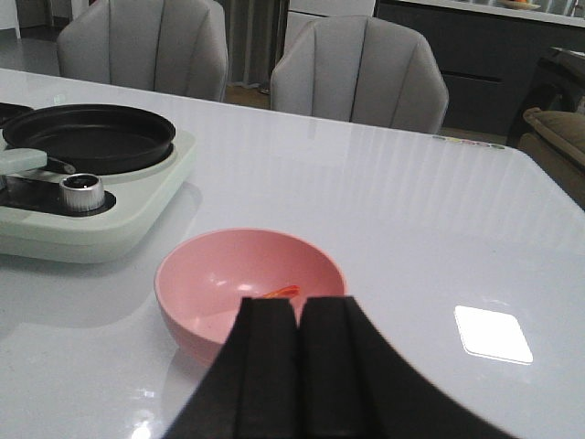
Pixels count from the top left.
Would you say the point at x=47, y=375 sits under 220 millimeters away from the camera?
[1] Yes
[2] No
[2]
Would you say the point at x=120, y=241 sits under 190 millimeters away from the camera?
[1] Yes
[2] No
[2]
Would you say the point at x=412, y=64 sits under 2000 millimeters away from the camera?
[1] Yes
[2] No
[1]
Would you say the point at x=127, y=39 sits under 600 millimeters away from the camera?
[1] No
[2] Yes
[1]
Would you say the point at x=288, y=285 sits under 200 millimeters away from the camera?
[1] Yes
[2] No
[2]
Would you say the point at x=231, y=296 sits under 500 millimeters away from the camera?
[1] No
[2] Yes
[2]
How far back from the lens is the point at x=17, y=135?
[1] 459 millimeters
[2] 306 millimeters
[1]
